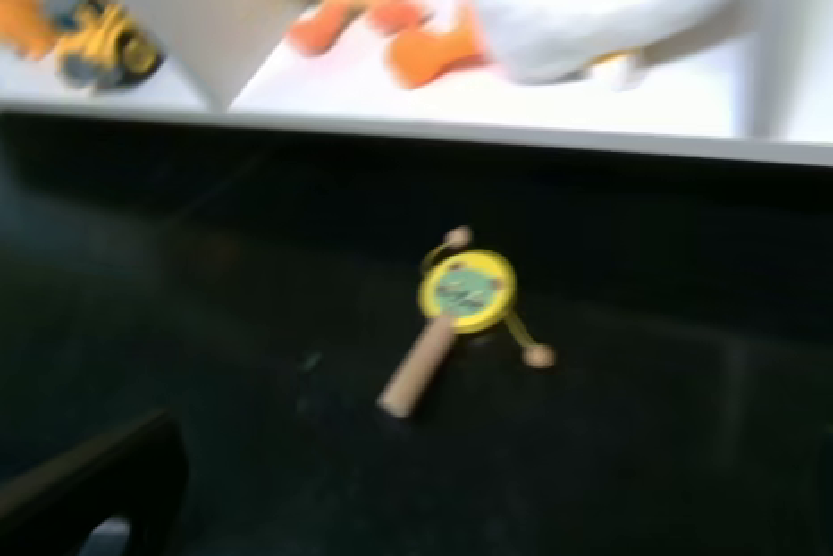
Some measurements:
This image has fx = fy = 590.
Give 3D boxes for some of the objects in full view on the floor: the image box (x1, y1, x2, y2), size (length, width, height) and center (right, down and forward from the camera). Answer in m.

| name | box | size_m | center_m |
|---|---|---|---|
| yellow rattle drum | [379, 227, 554, 418] | [0.094, 0.090, 0.018] | [0.014, 0.020, 0.331] |

